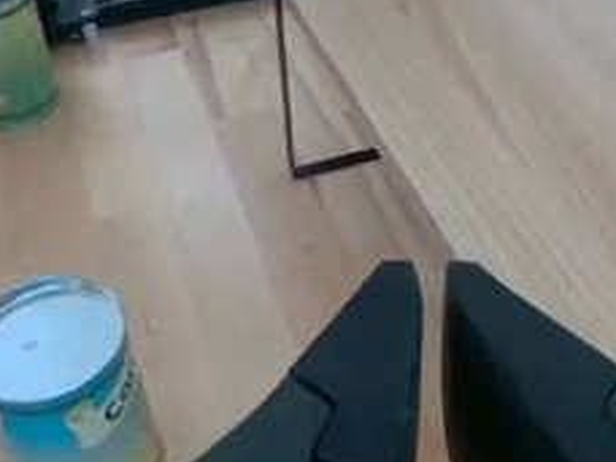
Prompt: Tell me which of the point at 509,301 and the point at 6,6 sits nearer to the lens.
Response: the point at 509,301

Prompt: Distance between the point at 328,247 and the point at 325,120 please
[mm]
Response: 132 mm

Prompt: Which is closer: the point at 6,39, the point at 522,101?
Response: the point at 522,101

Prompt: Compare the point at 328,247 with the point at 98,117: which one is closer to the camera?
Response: the point at 328,247

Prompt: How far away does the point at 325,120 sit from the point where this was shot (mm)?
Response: 637 mm

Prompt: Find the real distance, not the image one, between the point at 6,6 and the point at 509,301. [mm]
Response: 573 mm

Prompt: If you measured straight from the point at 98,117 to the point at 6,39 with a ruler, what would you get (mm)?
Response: 87 mm

